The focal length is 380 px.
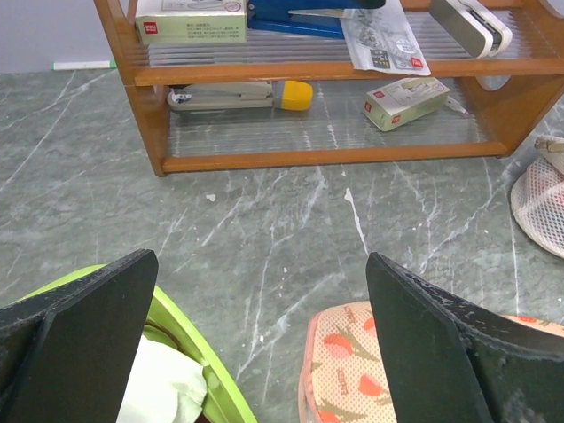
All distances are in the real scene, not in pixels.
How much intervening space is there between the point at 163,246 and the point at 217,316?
109 millimetres

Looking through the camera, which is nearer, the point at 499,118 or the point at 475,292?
the point at 475,292

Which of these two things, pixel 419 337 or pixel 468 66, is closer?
pixel 419 337

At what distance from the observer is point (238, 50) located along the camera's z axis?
423 millimetres

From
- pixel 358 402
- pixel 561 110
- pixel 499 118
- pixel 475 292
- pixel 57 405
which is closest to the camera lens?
pixel 57 405

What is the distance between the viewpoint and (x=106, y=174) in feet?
1.64

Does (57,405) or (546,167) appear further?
(546,167)

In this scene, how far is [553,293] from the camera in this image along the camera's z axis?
0.45 m

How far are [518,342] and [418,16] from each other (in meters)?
0.49

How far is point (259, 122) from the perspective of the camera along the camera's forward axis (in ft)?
1.84

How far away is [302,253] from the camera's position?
0.46 m

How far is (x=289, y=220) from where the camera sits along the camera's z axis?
18.88 inches

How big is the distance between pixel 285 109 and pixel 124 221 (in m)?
0.28

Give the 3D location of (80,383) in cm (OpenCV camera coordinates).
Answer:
(-4.9, 4.2, 9.2)

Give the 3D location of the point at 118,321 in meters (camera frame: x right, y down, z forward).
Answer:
(-0.049, 0.033, 0.114)

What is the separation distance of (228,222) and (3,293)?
0.26 meters

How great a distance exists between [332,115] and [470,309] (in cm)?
51.9

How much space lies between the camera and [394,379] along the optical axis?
11.4 cm

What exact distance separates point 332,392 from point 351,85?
461mm

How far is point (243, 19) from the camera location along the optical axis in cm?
39.6

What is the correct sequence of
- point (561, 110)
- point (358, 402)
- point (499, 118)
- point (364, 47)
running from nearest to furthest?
point (358, 402)
point (364, 47)
point (499, 118)
point (561, 110)

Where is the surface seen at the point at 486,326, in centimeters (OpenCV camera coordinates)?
(4.2, 2.4, 7.8)

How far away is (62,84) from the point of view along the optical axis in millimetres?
588
